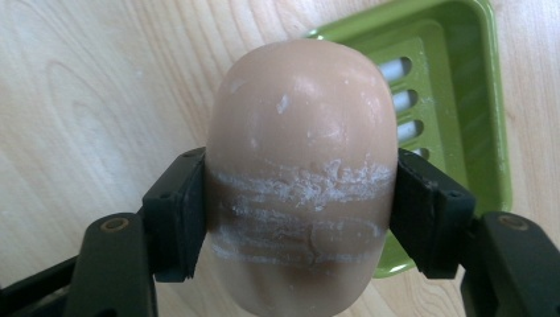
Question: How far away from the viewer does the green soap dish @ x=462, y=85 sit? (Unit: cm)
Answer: 14.5

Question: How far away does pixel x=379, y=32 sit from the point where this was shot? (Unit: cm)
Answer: 13.1

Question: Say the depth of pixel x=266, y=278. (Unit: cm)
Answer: 8.2

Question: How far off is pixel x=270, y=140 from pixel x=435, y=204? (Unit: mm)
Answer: 44

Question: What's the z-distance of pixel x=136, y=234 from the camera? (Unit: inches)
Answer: 2.5

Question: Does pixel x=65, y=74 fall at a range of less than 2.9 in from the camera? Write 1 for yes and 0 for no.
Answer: 0

